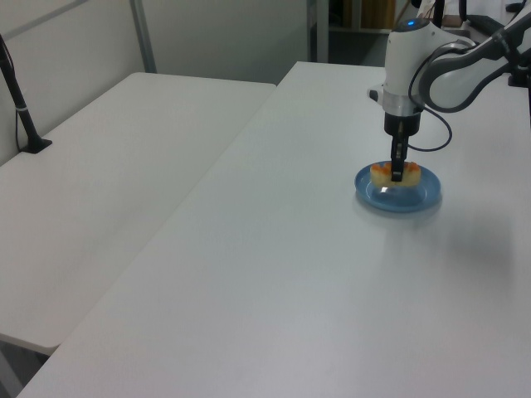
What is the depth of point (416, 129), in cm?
107.9
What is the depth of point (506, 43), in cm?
83.6
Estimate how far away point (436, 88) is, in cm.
89.8
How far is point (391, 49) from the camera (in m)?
0.982
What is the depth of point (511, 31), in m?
0.828
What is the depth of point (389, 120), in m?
1.076
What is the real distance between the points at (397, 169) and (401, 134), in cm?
8.5
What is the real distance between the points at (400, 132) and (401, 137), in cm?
1.3
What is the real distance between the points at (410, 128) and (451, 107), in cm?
16.0
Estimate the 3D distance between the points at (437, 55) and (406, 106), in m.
0.123
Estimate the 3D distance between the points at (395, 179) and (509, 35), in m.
0.413
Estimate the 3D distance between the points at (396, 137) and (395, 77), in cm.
13.8
